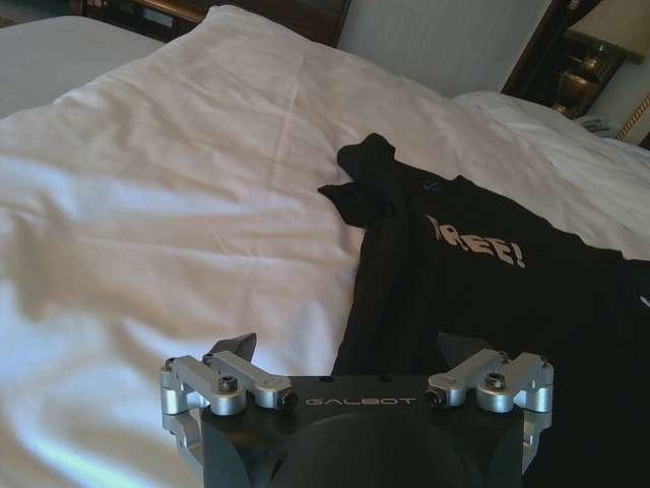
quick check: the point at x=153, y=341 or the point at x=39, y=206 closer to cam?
point at x=153, y=341

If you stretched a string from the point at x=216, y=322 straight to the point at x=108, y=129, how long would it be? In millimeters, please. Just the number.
297

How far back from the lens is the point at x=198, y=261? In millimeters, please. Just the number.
344

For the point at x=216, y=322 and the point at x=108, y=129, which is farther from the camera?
point at x=108, y=129

